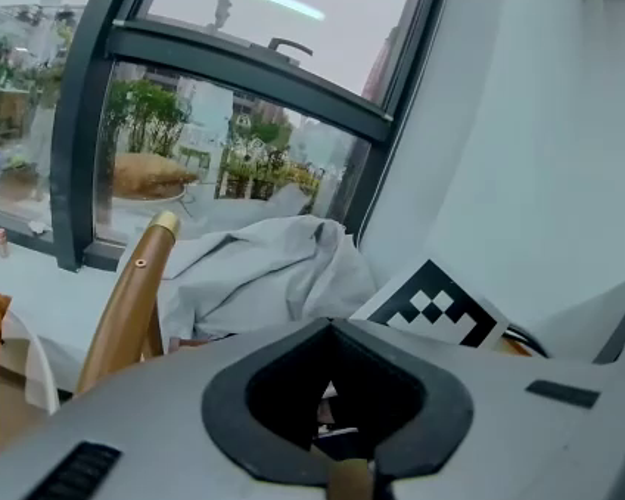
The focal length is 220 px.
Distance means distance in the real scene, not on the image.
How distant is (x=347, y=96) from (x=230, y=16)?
392 mm

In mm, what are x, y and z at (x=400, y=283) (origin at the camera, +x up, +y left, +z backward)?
(-19, -46, -114)

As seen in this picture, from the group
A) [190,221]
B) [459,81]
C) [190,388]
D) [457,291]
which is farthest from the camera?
[190,221]

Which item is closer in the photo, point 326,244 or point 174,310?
point 174,310

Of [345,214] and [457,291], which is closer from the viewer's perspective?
[457,291]

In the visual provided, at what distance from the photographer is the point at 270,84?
0.469m

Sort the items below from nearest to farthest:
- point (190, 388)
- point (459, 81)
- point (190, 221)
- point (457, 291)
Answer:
point (190, 388) → point (457, 291) → point (459, 81) → point (190, 221)

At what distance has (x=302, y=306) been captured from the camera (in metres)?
0.502

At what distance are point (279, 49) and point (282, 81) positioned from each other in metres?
0.102

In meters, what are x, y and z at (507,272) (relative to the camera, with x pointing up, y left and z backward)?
(-0.072, -0.474, -0.440)

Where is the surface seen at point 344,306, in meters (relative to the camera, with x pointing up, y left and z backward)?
(-0.130, -0.072, -0.510)

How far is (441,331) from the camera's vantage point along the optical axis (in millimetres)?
100

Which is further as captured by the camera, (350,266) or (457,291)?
(350,266)

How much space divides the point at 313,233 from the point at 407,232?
26.6 cm

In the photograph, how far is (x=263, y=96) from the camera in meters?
0.500

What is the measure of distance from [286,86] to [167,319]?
0.619 metres

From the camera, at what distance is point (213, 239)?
1.928 ft

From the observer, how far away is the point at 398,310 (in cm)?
11.1

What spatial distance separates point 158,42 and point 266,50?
0.277 meters

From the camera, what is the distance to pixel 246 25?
0.392 metres

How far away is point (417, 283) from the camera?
11.1 cm

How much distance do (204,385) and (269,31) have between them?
708 mm

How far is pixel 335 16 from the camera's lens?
426 mm
